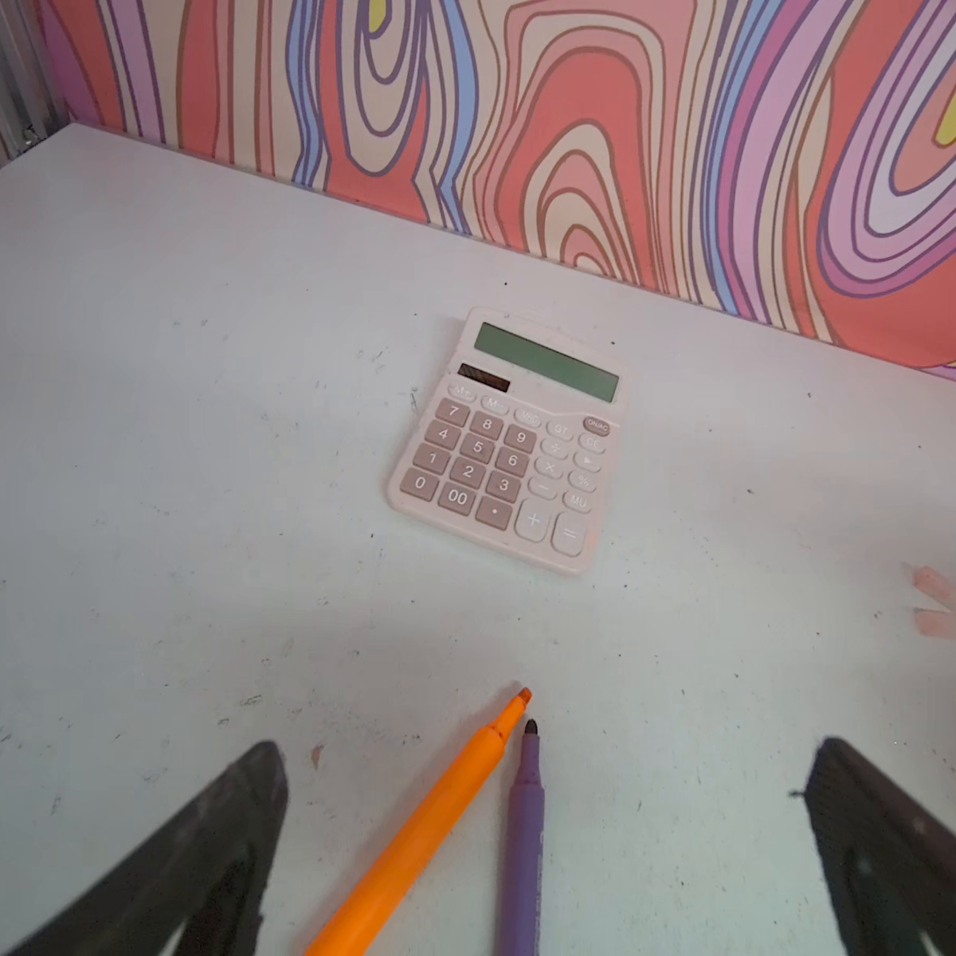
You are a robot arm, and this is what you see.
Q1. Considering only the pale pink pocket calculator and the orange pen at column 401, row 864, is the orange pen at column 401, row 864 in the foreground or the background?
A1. The foreground.

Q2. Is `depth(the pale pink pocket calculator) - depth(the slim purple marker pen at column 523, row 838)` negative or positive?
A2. Positive.

